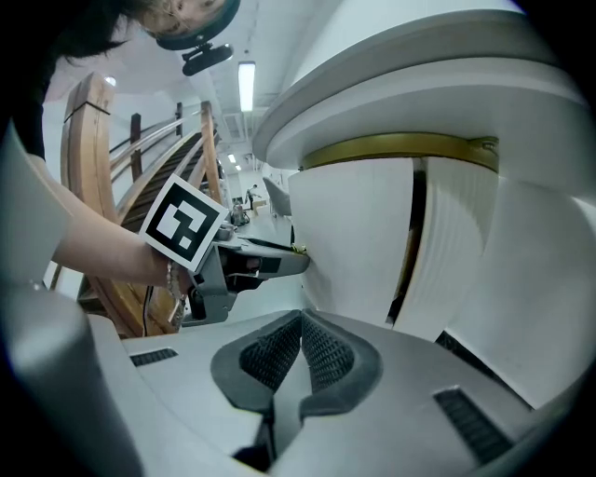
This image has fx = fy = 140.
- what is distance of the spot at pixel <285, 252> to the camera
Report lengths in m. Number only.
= 0.179
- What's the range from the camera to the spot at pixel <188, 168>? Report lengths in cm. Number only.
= 164.5
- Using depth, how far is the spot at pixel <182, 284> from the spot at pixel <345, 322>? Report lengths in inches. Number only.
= 7.0
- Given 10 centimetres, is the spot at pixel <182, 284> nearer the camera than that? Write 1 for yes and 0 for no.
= 0
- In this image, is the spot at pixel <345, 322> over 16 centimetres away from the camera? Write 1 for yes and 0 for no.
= 0
